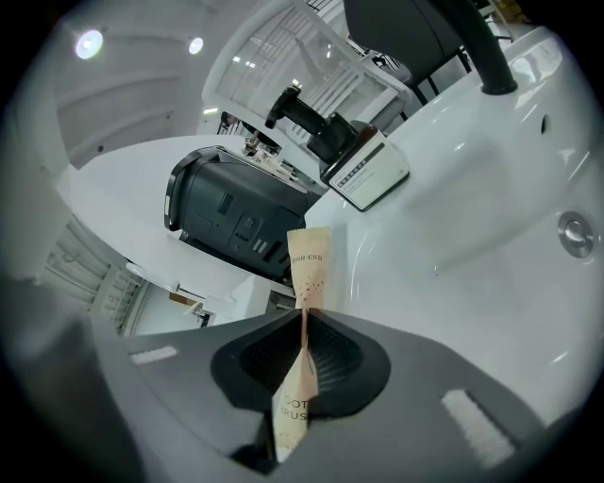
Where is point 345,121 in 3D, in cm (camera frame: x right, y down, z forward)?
(4.0, -11.5, 11.2)

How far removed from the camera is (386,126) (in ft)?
1.217

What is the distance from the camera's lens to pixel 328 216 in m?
0.213

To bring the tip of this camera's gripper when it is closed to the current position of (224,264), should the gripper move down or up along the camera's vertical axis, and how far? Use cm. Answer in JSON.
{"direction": "down", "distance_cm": 11.3}

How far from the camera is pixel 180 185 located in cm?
58.3

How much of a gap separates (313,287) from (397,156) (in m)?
0.141

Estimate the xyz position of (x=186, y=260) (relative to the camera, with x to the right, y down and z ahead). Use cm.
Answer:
(-73.6, 13.2, 74.0)

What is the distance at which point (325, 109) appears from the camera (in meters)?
0.380

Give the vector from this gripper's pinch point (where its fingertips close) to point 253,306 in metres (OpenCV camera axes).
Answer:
(-0.111, 0.101, 0.197)

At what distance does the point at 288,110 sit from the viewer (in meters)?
0.105

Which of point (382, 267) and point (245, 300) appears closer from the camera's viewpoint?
point (382, 267)

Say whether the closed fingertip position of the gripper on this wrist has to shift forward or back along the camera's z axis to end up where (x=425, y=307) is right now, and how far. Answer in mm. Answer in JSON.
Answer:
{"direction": "back", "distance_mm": 36}

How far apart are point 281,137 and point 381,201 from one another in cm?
47.1

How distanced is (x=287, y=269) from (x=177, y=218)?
0.791m

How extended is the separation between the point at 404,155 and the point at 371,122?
0.370 metres

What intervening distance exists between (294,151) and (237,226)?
20.47 inches

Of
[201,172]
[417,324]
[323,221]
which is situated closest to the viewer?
[417,324]

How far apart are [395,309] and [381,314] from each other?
1.2 cm

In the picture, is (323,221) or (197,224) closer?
(323,221)

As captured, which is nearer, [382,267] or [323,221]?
[382,267]

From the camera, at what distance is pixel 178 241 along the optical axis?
2.472 ft

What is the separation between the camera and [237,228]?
2.540 ft

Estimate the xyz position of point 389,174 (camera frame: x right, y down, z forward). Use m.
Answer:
(0.081, -0.061, 0.117)

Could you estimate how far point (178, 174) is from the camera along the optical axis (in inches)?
21.35

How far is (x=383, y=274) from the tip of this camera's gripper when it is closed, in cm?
7.7

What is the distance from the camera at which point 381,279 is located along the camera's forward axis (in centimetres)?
10.7

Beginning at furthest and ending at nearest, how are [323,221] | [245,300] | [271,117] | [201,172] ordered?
[201,172]
[245,300]
[323,221]
[271,117]
